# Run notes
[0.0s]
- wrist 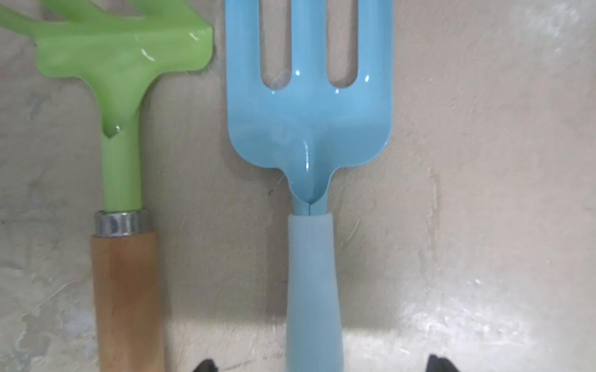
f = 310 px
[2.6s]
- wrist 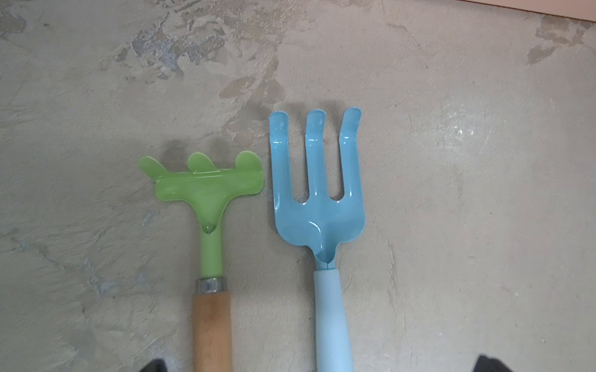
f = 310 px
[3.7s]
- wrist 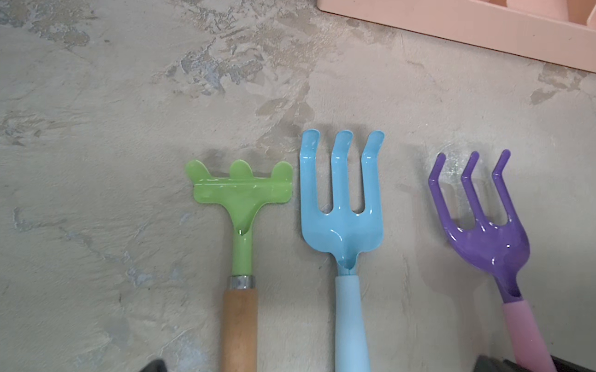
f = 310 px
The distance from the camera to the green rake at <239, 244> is 219 millimetres.
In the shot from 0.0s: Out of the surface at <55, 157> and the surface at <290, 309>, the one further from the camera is the surface at <55, 157>.
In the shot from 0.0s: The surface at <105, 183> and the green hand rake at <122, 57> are 46 millimetres apart.
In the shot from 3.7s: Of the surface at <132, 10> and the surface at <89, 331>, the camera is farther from the surface at <132, 10>.
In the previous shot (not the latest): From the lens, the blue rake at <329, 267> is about 199 millimetres away.
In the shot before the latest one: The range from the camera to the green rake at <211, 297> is 189 millimetres.
